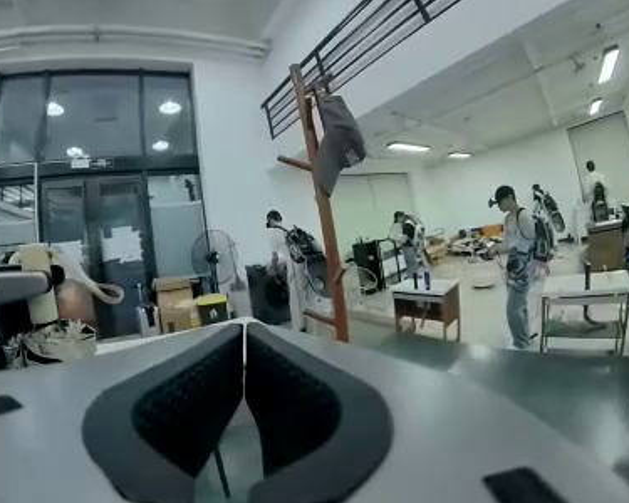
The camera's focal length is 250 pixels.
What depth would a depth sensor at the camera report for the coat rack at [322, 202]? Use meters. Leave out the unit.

0.59

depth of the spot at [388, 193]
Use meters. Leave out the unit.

6.08

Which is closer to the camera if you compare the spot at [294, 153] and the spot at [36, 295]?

spot at [36, 295]

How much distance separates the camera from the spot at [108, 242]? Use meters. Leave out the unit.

2.76

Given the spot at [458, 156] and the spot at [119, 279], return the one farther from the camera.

spot at [458, 156]

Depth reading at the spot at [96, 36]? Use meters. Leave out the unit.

1.93

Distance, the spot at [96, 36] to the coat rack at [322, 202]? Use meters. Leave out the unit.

4.51

